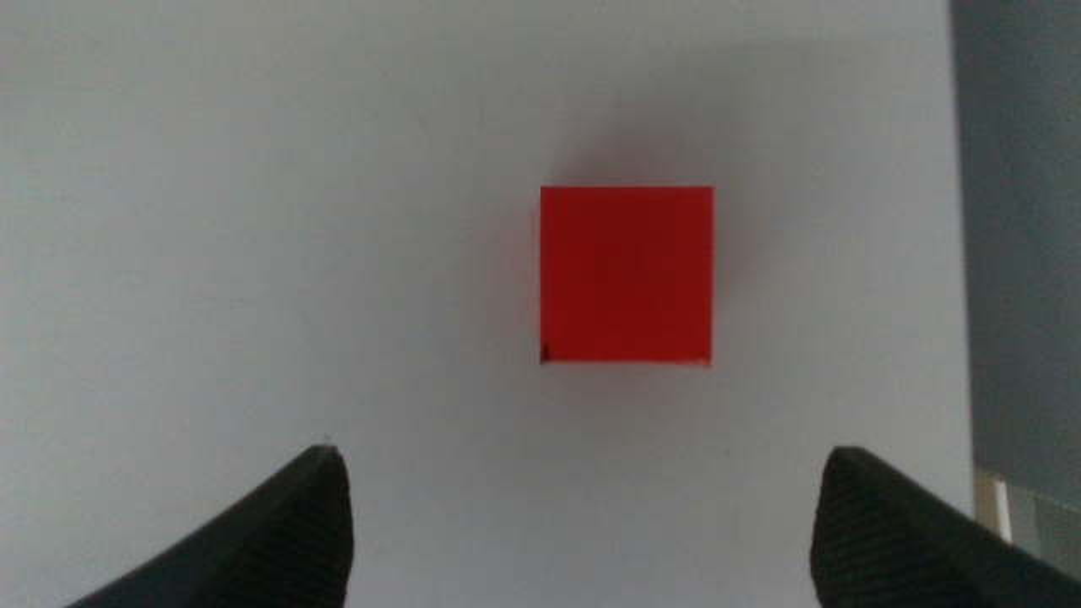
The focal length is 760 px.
In reality, the red cube is 1.9 inches wide.
The distance from the camera to the red cube is 8.3 inches.
